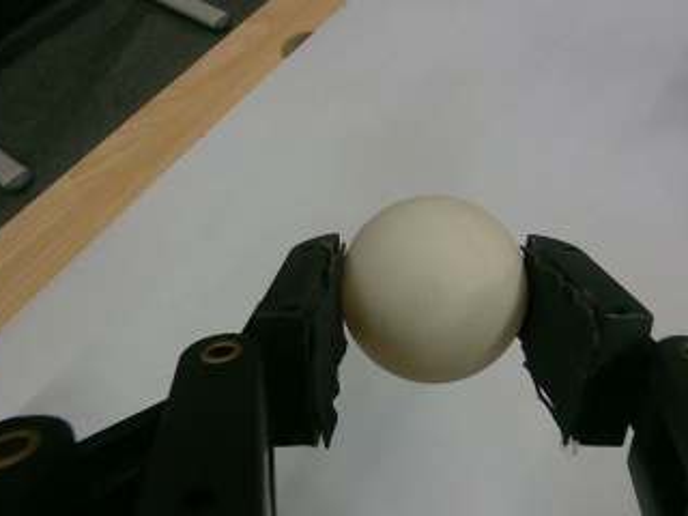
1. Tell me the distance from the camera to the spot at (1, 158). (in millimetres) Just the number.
1328
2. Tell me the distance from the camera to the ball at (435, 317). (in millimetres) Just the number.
88
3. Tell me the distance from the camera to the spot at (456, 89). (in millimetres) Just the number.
390
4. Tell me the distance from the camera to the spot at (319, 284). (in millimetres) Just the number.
87
